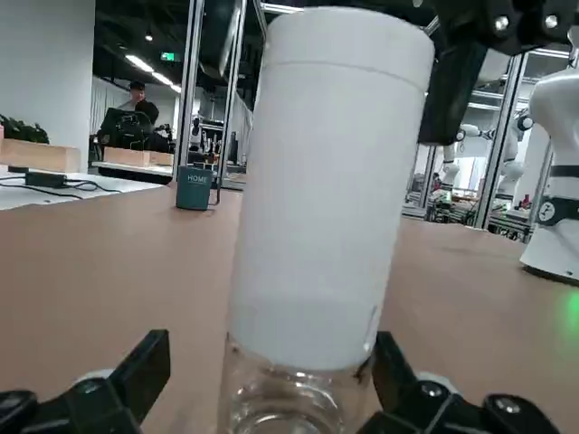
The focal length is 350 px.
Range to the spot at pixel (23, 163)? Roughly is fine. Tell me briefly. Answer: In this image, the depth of the spot at pixel (23, 163) is roughly 49 inches.
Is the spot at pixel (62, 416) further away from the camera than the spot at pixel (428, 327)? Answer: No
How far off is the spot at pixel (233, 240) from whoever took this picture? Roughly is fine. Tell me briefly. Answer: From the viewpoint of this photo, the spot at pixel (233, 240) is 23 inches away.
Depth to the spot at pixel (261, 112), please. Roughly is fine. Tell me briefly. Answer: The spot at pixel (261, 112) sits 5 inches from the camera.
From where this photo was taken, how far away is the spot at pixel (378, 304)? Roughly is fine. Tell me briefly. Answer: The estimated depth of the spot at pixel (378, 304) from the camera is 5 inches.
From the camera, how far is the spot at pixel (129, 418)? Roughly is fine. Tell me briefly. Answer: The range from the camera to the spot at pixel (129, 418) is 3 inches.
